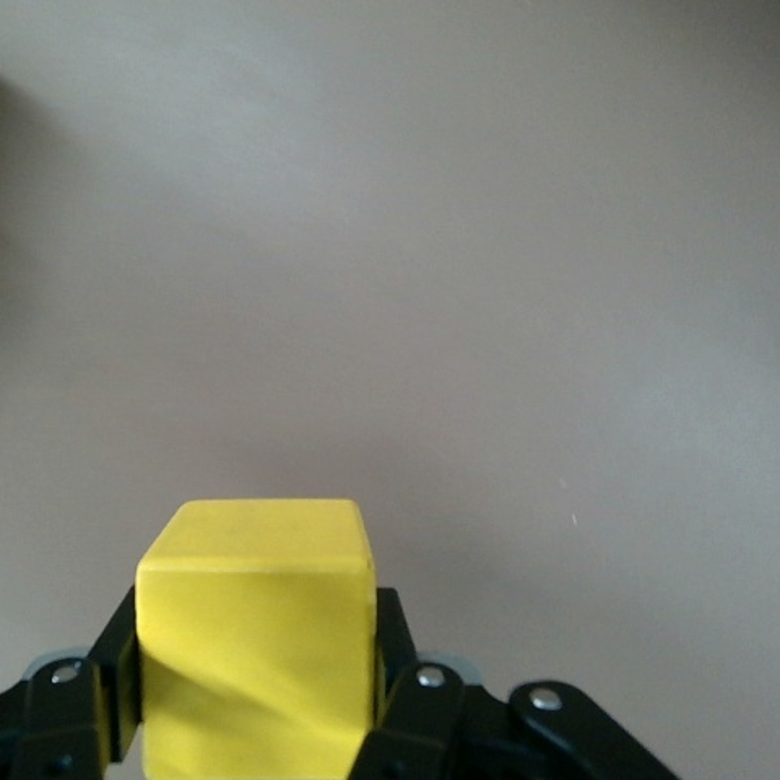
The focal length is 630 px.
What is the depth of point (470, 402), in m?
0.450
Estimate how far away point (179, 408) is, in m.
0.462
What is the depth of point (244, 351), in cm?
45.2
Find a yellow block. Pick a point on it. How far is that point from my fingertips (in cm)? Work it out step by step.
Where the fingertips would meet: at (268, 621), depth ~ 16.4 cm
Yellow block: at (252, 589), depth ~ 13.3 cm
Forward = object depth - fingertip depth = 13.3 - 16.4 = -3.1 cm
Right of the fingertips ~ -0.1 cm
Down from the fingertips ~ -1.8 cm
Straight-line distance = sqrt(forward**2 + right**2 + down**2) = sqrt((-3.1)**2 + (-0.1)**2 + (-1.8)**2) = 3.6 cm
